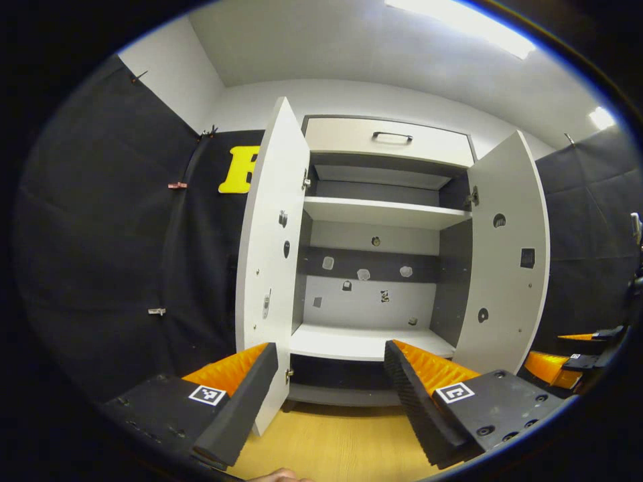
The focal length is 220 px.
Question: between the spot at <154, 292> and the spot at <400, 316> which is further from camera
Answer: The spot at <154, 292>

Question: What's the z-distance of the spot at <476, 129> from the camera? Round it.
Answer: ~30 in

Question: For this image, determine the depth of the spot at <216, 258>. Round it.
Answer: ~31 in

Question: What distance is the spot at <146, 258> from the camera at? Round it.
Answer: ~30 in

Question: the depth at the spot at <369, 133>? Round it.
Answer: ~20 in

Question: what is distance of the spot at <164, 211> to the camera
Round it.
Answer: ~32 in

